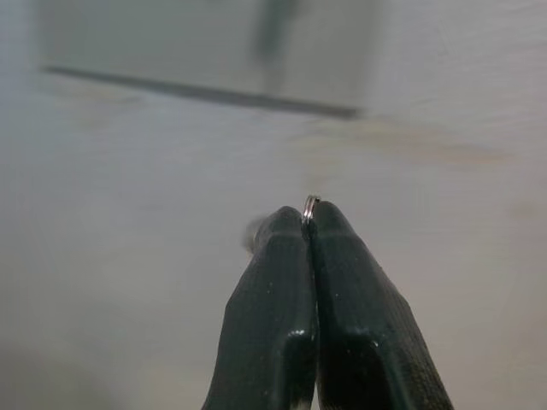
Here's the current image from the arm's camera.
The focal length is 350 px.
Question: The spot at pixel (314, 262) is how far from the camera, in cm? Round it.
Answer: 7 cm, roughly.

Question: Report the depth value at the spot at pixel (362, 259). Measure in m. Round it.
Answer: Close to 0.07 m.

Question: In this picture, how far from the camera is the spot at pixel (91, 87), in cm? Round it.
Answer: That's 39 cm.

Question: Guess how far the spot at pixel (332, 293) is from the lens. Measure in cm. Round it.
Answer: I'd estimate 6 cm.

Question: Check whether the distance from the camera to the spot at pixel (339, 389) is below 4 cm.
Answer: No

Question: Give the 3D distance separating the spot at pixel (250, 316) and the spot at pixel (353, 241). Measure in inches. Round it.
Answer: They're about 1 in apart.

